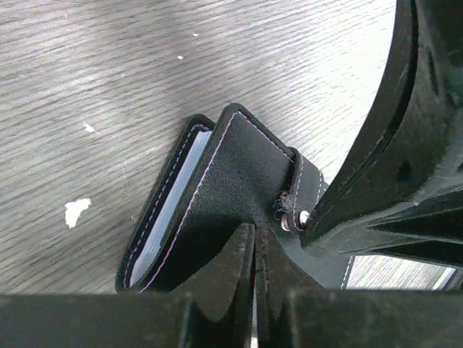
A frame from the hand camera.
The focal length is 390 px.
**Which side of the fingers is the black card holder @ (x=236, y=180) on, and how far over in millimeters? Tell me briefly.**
Estimate: 6 mm left.

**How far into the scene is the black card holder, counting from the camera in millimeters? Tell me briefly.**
Somewhere near 144 mm.

